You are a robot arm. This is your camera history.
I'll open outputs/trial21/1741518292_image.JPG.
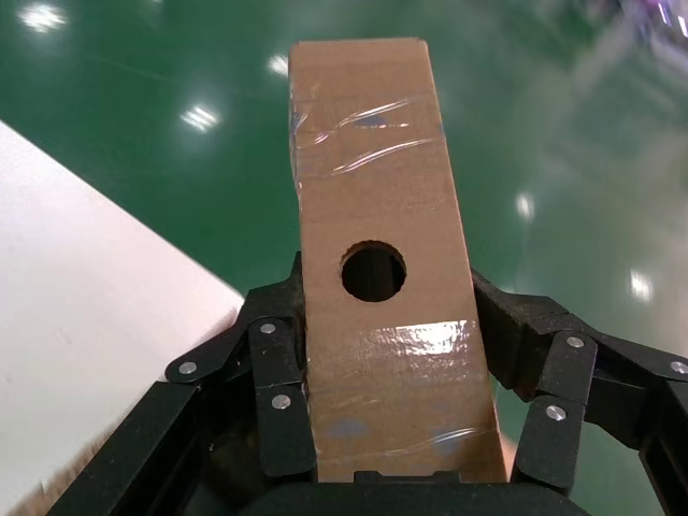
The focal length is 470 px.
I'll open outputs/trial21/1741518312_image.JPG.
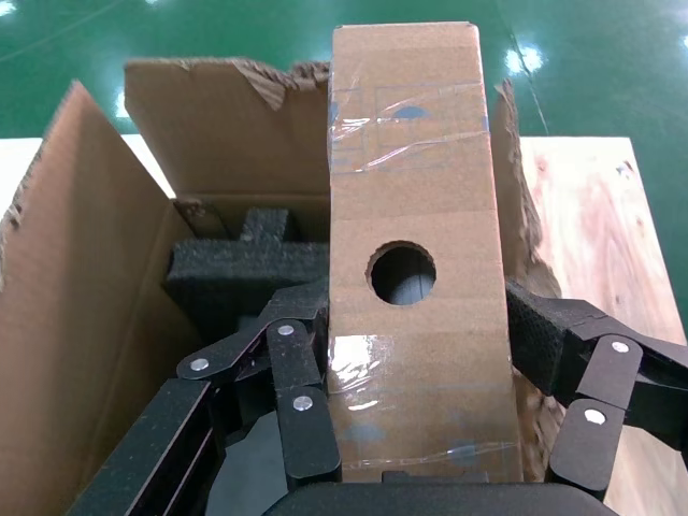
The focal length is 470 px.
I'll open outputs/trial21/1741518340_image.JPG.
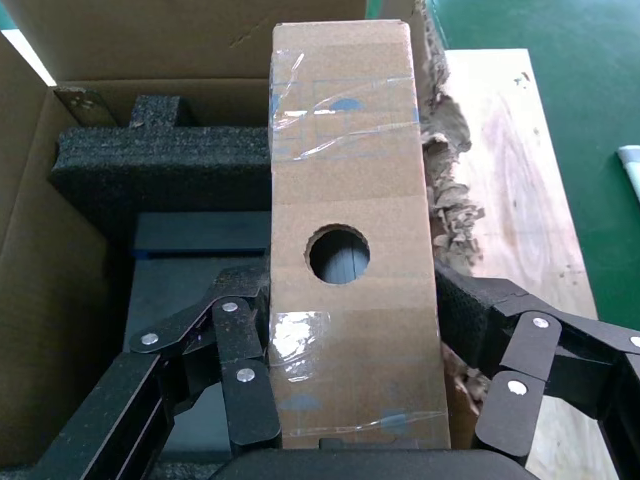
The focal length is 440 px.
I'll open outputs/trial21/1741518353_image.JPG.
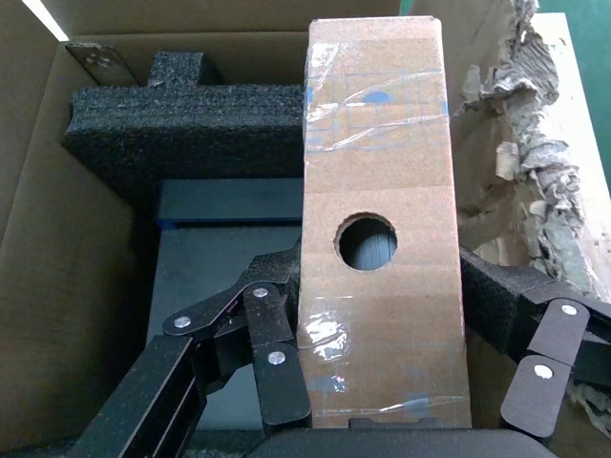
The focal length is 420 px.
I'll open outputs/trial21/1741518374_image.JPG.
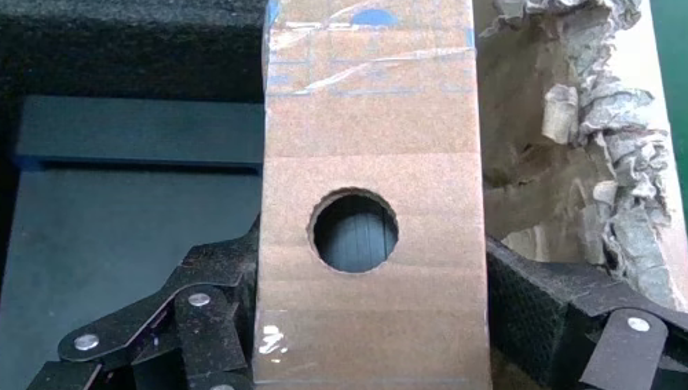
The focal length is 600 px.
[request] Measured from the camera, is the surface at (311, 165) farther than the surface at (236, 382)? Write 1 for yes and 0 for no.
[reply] 1
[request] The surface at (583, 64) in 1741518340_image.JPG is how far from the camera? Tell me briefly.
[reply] About 1618 millimetres from the camera.
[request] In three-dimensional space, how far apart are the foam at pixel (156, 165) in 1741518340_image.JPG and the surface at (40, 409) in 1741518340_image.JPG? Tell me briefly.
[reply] Around 227 millimetres.
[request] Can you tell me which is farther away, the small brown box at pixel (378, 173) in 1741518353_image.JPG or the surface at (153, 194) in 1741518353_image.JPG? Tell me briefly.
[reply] That would be the surface at (153, 194) in 1741518353_image.JPG.
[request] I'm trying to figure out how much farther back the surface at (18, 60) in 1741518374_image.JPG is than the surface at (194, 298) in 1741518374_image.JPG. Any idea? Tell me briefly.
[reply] Around 225 millimetres deeper.
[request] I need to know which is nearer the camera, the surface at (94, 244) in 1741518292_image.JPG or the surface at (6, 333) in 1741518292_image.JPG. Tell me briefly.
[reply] Looks like the surface at (6, 333) in 1741518292_image.JPG.
